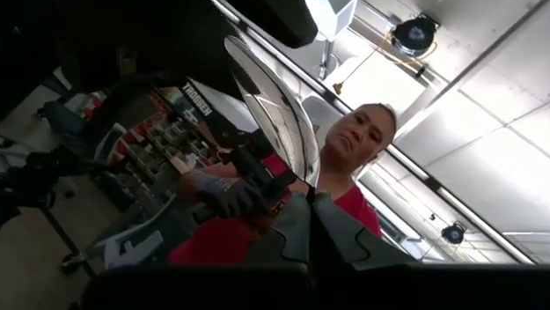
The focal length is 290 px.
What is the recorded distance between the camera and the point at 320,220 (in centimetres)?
7.8

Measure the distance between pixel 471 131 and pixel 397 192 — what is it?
5.375ft

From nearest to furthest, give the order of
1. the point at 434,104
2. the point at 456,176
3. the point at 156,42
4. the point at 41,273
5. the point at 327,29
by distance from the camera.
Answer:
the point at 156,42 < the point at 41,273 < the point at 434,104 < the point at 327,29 < the point at 456,176

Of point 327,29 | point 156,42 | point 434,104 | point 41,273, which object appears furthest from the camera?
point 327,29

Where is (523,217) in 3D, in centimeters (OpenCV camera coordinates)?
(225.0, 56.3, 251.8)

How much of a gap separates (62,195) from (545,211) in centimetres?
399.0

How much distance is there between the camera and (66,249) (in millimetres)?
1886

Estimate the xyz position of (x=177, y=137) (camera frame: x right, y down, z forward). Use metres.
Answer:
(-1.085, -0.191, 3.179)

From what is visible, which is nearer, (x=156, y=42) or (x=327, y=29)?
(x=156, y=42)

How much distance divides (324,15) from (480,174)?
2.003 meters

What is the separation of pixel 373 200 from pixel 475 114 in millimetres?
2269

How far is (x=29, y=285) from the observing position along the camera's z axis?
1479mm

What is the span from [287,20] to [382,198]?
14.213ft

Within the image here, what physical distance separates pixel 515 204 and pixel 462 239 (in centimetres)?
108.9

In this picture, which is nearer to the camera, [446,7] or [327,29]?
[446,7]

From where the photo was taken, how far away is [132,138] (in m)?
3.138

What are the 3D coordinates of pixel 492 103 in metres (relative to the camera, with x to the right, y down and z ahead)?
(1.586, -0.376, 2.034)

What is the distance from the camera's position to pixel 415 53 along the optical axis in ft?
6.838

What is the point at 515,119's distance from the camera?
1974 millimetres

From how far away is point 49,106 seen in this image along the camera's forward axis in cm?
215.4

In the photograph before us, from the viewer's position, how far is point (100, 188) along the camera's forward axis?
116.29 inches

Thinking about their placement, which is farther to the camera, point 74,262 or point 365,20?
point 365,20

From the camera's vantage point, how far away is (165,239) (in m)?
1.332
